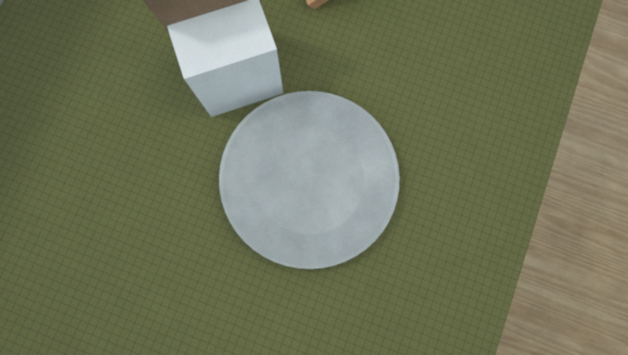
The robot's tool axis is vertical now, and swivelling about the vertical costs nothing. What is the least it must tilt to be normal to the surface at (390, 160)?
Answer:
around 27 degrees
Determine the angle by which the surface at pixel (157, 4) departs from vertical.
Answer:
around 12 degrees
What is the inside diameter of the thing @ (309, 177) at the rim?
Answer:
around 9.2 in
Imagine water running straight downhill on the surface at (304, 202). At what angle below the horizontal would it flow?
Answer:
around 0 degrees
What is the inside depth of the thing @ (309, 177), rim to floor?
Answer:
around 0.7 in
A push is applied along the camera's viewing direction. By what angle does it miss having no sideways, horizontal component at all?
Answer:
around 9 degrees
